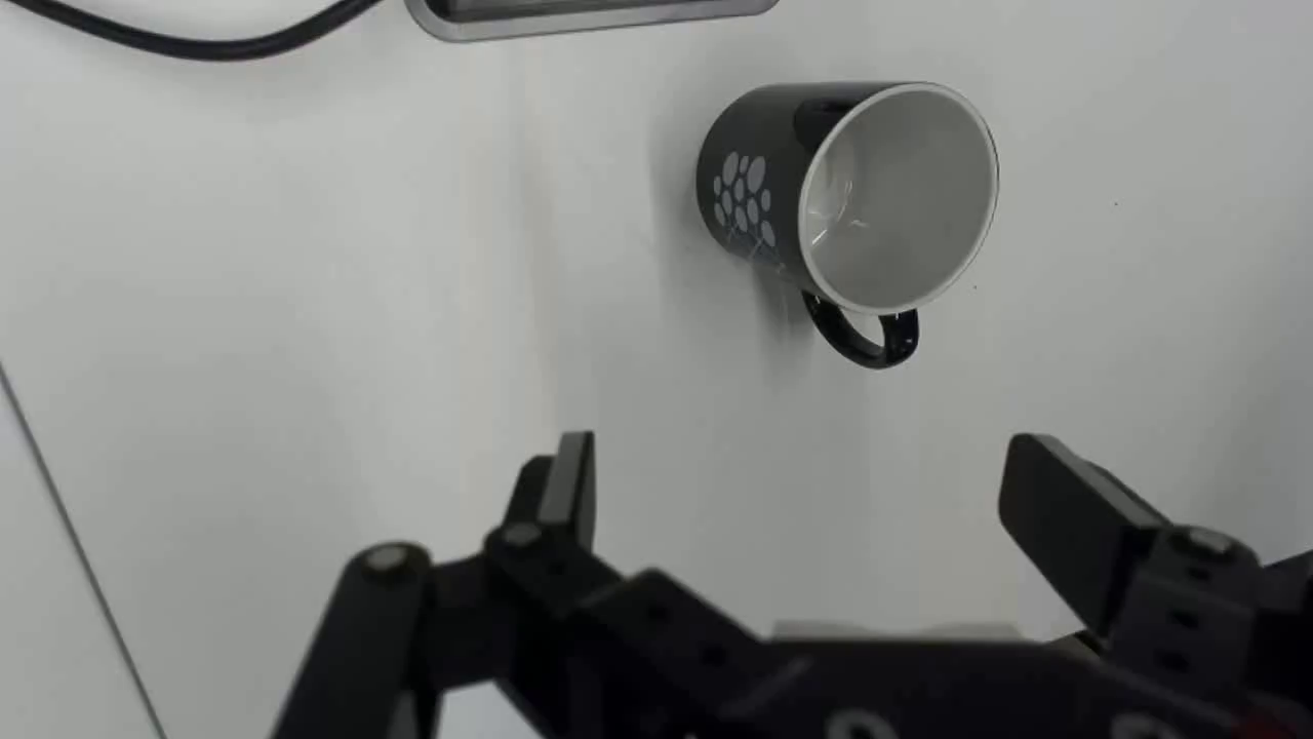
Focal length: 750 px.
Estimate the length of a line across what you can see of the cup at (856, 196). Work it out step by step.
Physical span ≈ 12.4 cm
Edge pixels: (724, 111), (967, 267)
Span in pixels = √((967 - 724)² + (267 - 111)²) = 289 px
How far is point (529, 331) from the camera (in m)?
0.350
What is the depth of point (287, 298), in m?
0.311
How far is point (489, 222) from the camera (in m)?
0.329
